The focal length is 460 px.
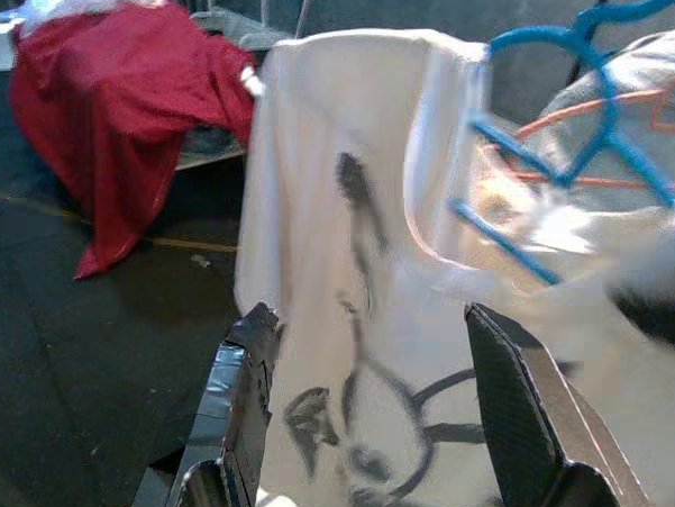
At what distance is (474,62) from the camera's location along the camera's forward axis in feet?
0.695

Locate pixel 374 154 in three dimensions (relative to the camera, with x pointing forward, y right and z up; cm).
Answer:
(27.2, 2.2, 5.9)

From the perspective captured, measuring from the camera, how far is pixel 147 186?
981 mm

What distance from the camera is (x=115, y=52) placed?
0.947 meters

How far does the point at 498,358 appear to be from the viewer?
0.090m

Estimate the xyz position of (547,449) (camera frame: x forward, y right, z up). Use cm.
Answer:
(6.9, 3.2, -2.9)

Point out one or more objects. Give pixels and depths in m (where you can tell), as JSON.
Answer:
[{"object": "shirt", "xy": [366, 264], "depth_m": 0.306}, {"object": "blue hanger", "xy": [528, 157]}]

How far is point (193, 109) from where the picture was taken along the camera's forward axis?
0.981 metres

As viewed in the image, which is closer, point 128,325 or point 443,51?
point 443,51

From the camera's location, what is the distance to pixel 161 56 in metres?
0.998

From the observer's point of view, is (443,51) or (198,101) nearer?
(443,51)

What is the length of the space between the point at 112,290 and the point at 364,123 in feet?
3.083

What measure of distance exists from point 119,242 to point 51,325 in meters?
0.222

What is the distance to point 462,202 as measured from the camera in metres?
0.235

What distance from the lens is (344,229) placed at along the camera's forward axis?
0.324 m

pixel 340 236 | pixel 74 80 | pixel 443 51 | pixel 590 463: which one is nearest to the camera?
pixel 590 463

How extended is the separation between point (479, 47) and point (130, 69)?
3.009 ft

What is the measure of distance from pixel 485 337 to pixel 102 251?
42.60 inches
